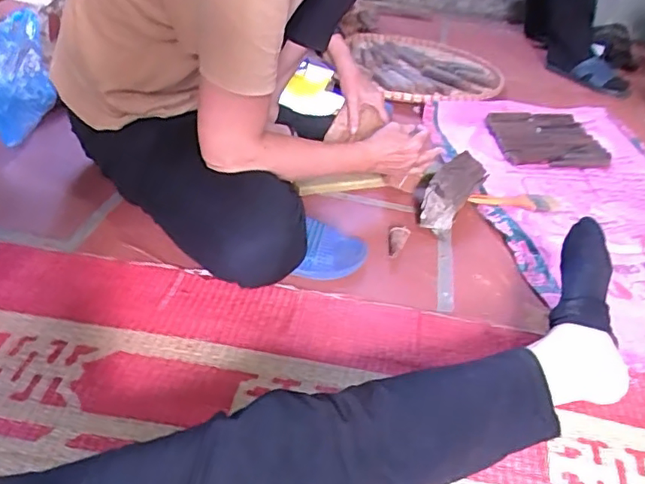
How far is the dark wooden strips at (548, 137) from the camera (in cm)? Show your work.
Endpoints: (485, 118), (610, 163)
Physical size: about 27.9 cm
Size in the image = sqrt((610 - 485)^2 + (163 - 118)^2) = 133 px
Focal length: about 570 px
Depth = focal length * physical size / size in the image = 570 * 27.9 / 133 = 119.6 cm
